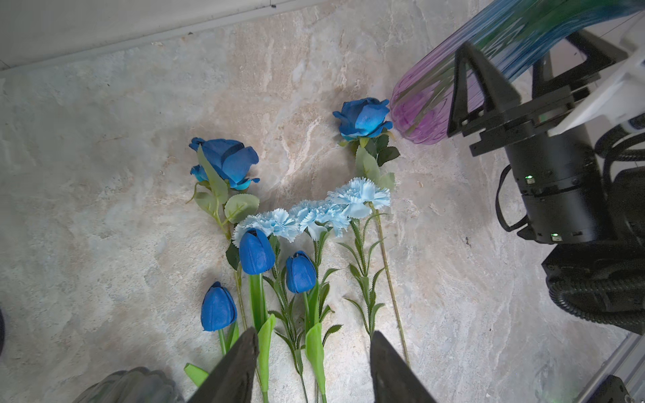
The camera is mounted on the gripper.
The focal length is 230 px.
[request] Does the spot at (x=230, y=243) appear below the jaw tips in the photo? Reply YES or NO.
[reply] NO
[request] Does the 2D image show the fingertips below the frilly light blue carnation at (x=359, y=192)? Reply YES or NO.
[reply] YES
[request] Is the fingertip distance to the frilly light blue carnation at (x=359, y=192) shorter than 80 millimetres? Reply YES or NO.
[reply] NO
